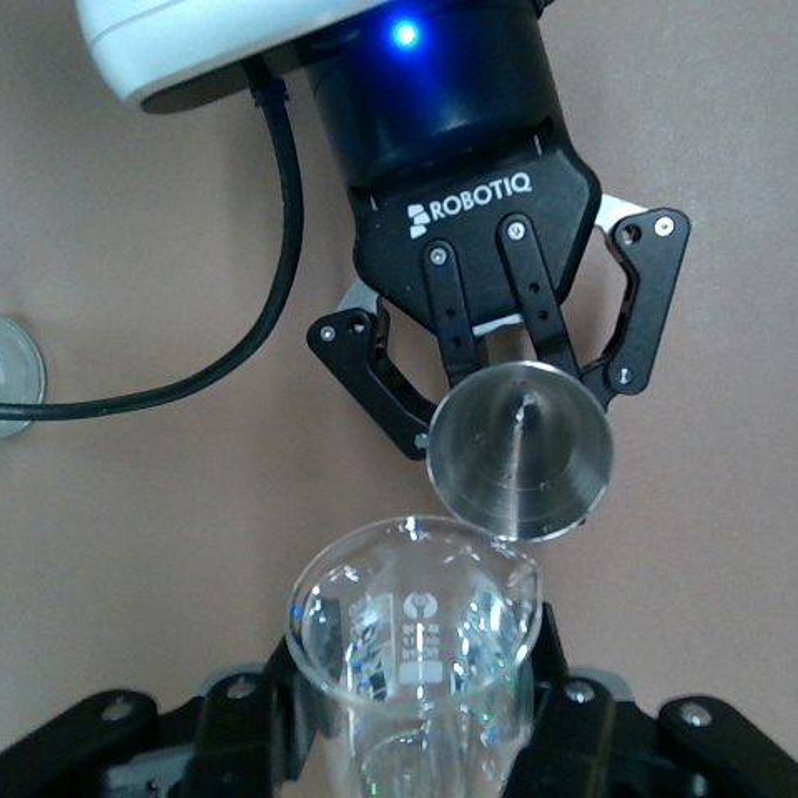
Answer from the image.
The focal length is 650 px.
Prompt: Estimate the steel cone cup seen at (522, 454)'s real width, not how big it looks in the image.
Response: roughly 0.044 m

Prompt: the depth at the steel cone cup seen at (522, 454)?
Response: roughly 0.159 m

